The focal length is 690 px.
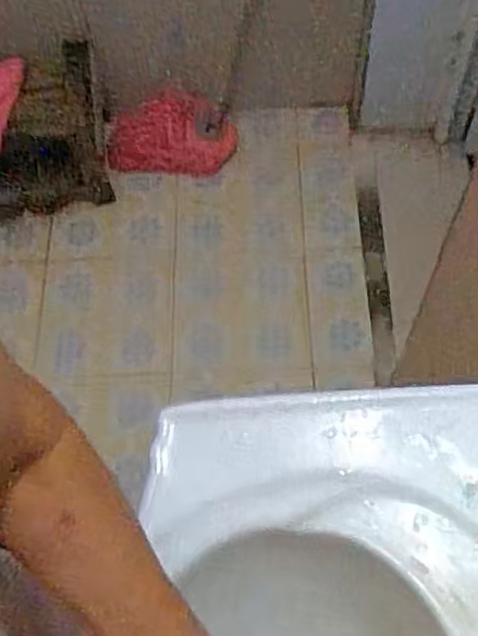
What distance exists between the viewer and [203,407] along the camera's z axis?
570 mm

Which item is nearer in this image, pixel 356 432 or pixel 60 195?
pixel 356 432

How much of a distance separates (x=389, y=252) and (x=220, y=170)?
424 millimetres

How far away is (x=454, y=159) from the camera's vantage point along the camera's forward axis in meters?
1.502

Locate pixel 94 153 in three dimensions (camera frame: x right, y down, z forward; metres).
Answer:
(-0.330, -0.373, 1.598)

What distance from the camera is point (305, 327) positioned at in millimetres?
1569

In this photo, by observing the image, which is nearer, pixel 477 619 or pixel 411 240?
pixel 477 619

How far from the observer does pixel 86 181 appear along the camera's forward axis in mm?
1610

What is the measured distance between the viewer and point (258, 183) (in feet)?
5.152

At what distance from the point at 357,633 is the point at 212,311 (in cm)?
105.7

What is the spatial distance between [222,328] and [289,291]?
0.175m

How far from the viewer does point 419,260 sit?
1.491 m

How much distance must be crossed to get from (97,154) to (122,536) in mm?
1288

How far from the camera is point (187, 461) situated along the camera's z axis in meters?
0.558

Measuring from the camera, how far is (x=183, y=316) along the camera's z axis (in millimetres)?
1612

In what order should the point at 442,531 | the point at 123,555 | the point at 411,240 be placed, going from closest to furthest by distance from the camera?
the point at 123,555 < the point at 442,531 < the point at 411,240

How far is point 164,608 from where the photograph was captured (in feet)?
1.458

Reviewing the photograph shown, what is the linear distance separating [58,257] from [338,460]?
3.914ft

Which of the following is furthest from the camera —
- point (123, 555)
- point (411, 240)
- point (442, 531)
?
point (411, 240)

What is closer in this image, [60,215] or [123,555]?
[123,555]

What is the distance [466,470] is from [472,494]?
19mm

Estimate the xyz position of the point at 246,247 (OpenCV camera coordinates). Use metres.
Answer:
(0.017, -0.161, 1.589)

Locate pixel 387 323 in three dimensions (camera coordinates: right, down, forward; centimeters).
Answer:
(32.6, 1.2, 152.1)
